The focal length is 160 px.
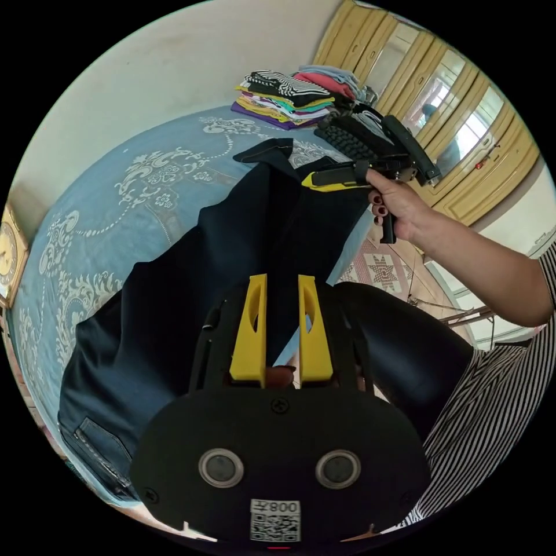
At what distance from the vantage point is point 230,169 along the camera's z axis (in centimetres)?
44.5

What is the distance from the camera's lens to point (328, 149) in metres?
0.64

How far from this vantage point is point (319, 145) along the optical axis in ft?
2.12

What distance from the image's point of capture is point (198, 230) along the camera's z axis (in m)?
0.34

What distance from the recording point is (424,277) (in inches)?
61.86

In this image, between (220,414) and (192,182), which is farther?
(192,182)

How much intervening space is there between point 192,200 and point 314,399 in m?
0.50

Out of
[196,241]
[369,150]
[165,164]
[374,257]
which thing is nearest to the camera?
[196,241]

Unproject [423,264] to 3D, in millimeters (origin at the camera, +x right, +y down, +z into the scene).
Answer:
(1879, -245, 1636)

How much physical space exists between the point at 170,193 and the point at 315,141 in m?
0.77

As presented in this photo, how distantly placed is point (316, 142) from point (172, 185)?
738 millimetres

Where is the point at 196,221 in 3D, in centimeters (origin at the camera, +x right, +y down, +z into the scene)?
(-20.9, -15.5, 35.7)

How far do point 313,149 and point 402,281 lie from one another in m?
1.48

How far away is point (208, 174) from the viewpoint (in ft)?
1.38

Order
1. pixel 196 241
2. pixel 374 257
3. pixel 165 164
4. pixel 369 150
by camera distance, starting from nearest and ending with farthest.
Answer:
pixel 196 241 → pixel 165 164 → pixel 369 150 → pixel 374 257

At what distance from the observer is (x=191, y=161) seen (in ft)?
1.42

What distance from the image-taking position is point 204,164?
0.44 meters

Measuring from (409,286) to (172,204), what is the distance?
1.99 meters

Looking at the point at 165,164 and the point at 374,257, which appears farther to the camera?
the point at 374,257

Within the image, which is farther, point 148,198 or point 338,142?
point 338,142

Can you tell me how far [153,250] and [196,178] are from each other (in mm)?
273

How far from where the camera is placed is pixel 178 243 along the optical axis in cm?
32.1

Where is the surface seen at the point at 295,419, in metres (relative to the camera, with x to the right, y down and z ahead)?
(0.005, 0.046, 0.043)
